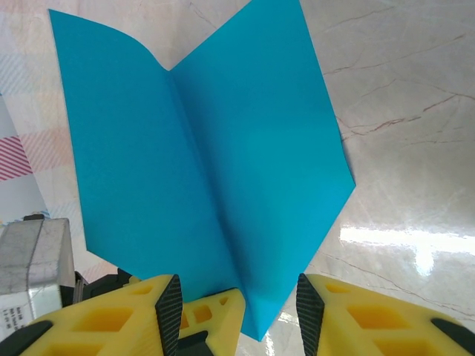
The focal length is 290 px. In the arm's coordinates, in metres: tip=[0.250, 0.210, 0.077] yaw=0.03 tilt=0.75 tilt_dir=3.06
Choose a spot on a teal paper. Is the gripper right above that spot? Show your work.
Teal paper: pixel (215, 179)
Where the gripper would land: (332, 213)
Gap right in the image: about -0.073 m
Gap up in the image: about 0.000 m
Image right, in the arm's axes = (cos(yaw), sin(yaw)) = (cos(0.03), sin(0.03)) = (1.000, 0.030)
Image up, in the arm's axes = (-sin(yaw), cos(yaw)) = (-0.030, 1.000)
Move = gap right * image right + gap up * image up = -0.073 * (1.000, 0.030) + 0.000 * (-0.030, 1.000) = (-0.073, -0.002) m
New position = tip + move = (0.250, 0.210) + (-0.073, -0.002) = (0.177, 0.208) m
Length of the move = sqrt((-0.073)^2 + (-0.002)^2) = 0.073 m
Lined up (within 0.02 m)? 0.073 >= 0.02, so no
